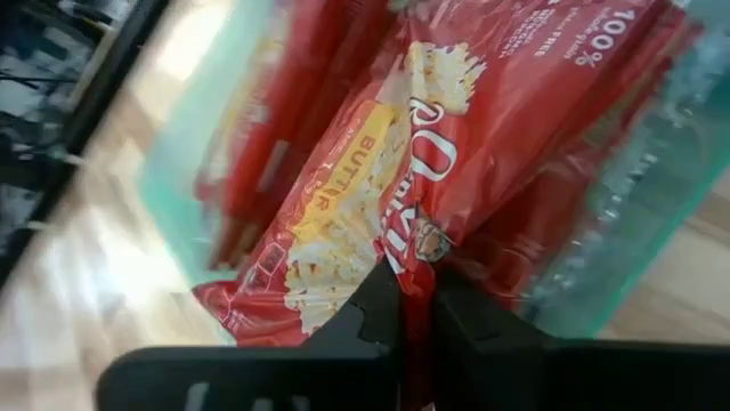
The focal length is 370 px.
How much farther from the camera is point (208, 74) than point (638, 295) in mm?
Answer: 249
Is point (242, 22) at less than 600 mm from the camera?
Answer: yep
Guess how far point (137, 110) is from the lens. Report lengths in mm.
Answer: 454
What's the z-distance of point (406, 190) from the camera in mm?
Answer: 101
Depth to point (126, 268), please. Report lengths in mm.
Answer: 357
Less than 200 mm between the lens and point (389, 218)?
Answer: yep
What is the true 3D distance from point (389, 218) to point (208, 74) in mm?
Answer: 362
